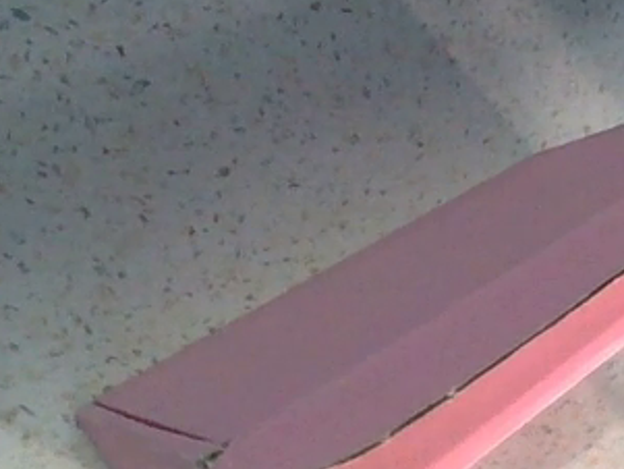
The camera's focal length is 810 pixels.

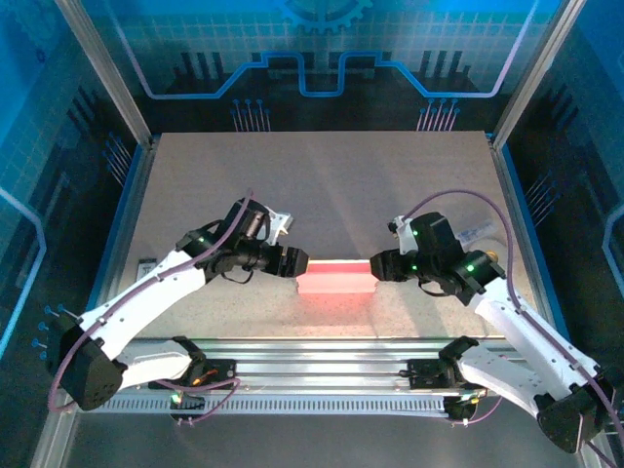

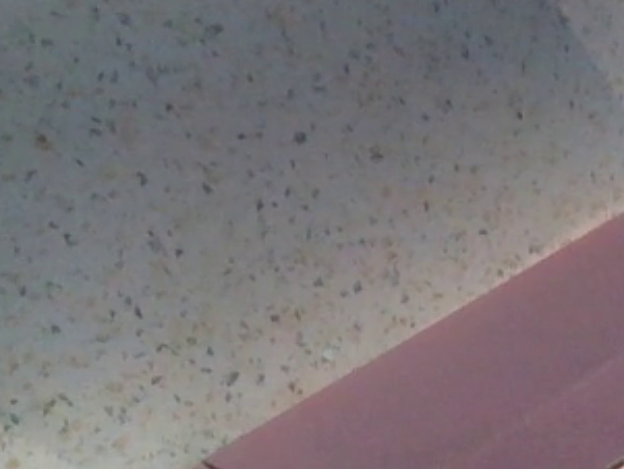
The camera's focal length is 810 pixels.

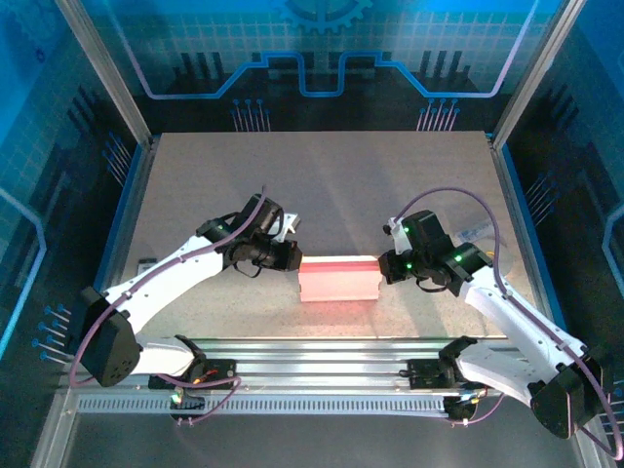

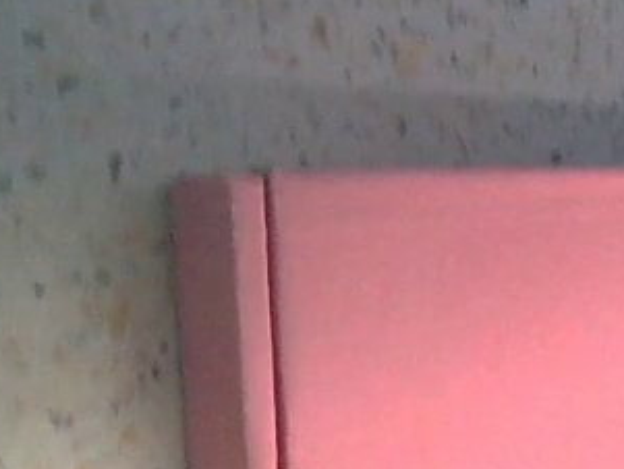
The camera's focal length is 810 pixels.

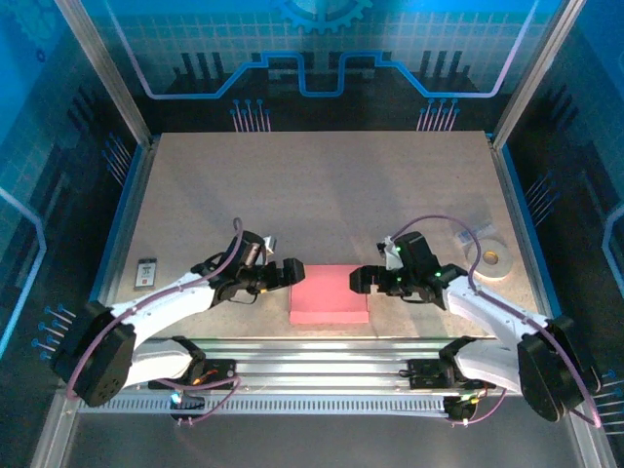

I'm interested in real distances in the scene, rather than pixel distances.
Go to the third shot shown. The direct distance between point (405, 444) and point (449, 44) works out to 16 cm.
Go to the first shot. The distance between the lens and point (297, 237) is 28 cm.
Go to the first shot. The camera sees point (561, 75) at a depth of 34 cm.
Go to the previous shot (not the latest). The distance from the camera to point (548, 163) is 19 cm.
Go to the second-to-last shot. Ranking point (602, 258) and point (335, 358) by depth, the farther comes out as point (602, 258).
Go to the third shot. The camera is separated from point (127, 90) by 22 cm.
